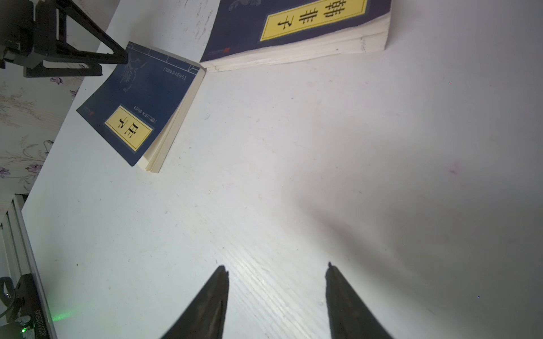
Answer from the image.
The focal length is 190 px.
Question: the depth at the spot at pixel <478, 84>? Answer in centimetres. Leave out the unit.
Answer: 11.7

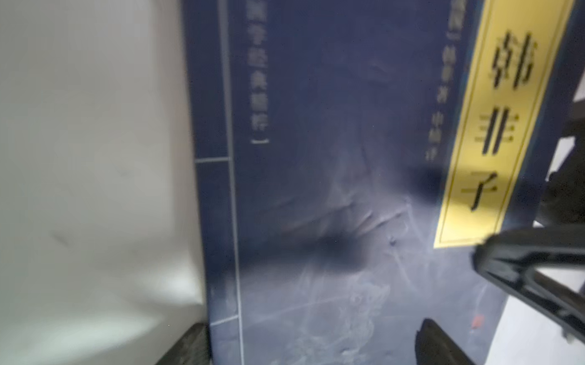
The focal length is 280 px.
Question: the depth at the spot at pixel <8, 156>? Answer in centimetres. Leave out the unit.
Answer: 6.7

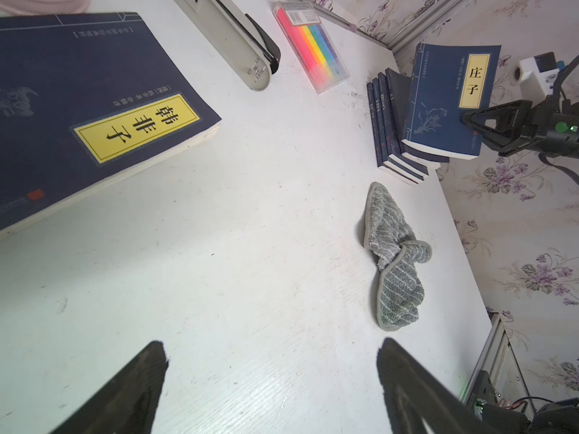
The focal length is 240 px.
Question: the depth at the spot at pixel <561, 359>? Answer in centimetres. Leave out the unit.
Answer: 62.0

